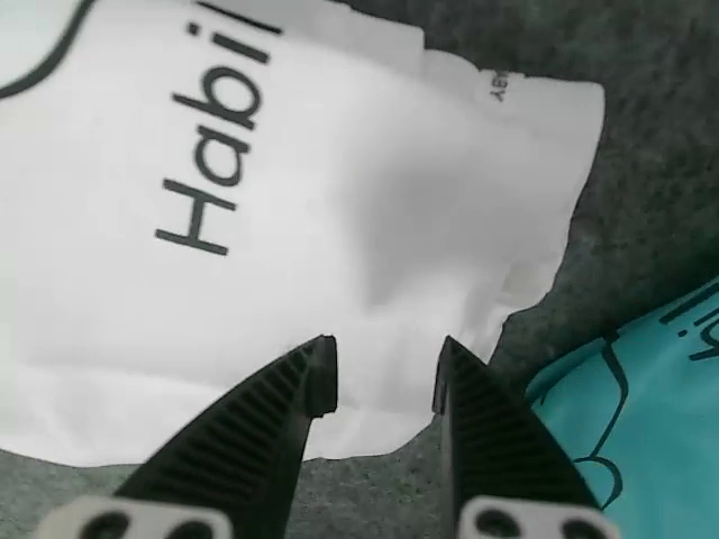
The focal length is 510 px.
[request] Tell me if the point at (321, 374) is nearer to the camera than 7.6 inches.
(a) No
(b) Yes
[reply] (b) Yes
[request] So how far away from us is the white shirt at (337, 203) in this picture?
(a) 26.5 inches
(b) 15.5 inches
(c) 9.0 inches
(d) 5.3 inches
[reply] (d) 5.3 inches
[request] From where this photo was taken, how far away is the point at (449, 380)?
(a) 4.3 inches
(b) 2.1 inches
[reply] (a) 4.3 inches
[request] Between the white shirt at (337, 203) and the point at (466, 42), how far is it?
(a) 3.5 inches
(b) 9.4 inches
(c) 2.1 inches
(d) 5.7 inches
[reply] (c) 2.1 inches
